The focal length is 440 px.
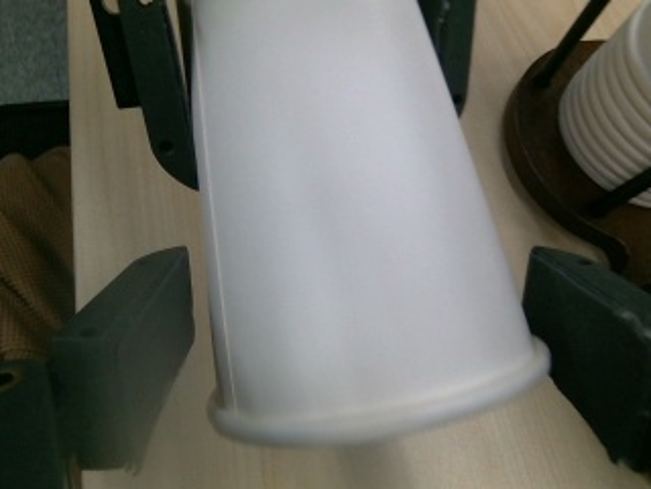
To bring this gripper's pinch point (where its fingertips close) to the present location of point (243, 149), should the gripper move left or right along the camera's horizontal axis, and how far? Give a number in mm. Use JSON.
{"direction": "left", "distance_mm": 22}

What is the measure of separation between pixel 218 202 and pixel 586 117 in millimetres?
162

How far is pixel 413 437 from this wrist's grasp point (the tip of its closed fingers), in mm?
79

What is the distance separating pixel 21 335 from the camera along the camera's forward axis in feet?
0.722

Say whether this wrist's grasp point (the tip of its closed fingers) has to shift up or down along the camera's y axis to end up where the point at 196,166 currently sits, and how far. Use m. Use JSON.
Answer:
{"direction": "up", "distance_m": 0.023}

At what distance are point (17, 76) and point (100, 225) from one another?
1.004m

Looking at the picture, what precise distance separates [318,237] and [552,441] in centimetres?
13.8

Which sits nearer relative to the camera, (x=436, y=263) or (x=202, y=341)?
(x=436, y=263)

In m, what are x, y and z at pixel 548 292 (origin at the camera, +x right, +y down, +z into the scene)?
(0.040, 0.009, 0.079)

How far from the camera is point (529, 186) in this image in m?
0.190

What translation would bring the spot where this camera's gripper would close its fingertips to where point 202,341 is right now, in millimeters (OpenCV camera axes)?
(-52, 29, 49)

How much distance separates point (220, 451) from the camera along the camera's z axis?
0.488ft

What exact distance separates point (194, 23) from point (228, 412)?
0.257ft

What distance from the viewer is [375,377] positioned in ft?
0.219

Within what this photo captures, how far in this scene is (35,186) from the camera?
0.274m

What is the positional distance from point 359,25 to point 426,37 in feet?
0.044

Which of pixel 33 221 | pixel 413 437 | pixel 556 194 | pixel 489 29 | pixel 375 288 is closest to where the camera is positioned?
pixel 375 288

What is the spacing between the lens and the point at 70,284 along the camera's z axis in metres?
0.252

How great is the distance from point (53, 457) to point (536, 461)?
0.160 m

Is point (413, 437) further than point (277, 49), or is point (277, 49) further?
point (413, 437)

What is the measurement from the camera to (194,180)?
0.094m

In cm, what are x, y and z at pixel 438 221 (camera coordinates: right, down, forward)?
(2.0, -0.4, 7.8)

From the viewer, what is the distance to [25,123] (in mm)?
349

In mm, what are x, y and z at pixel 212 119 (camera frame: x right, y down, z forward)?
(-22, -24, 85)

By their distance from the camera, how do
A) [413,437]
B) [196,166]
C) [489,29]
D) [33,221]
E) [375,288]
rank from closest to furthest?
[375,288], [196,166], [413,437], [489,29], [33,221]

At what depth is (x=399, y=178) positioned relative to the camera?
7.8cm

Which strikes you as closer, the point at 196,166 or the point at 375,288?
the point at 375,288
